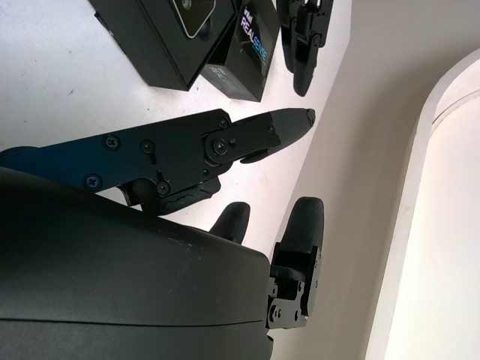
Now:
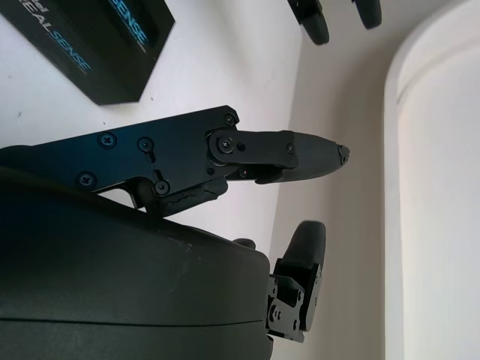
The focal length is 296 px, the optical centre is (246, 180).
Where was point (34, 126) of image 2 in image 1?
[83, 105]
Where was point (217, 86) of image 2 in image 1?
hidden
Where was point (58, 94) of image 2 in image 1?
[111, 73]
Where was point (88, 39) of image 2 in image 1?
[156, 26]
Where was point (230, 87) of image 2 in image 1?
[271, 81]
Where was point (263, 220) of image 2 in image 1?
[272, 216]
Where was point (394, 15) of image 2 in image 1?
[451, 32]
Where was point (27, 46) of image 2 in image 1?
[91, 21]
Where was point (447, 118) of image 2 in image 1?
[479, 152]
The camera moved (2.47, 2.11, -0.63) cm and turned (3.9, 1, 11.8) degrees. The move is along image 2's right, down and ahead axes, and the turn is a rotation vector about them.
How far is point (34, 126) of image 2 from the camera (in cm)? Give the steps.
Match in image 1: (83, 105)
Lens distortion: small
With the camera's turn undone = (83, 105) rotated by (-3.9, -1, -11.8) degrees = (68, 161)
Parallax in y = 161 − 126 = 35 px
Pixels from centre = 161 − 180 = -19 px
Depth = (focal length × move down − pixels from centre × move ahead) / parallax = (296 × 2.11 − (-19) × (-0.63)) / 35 = (624.56 − 11.97) / 35 = 612.59 / 35 = 17.5 cm
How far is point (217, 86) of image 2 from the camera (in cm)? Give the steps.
Match in image 1: hidden, so can't triangulate
Estimated depth ≈ 39.1 cm
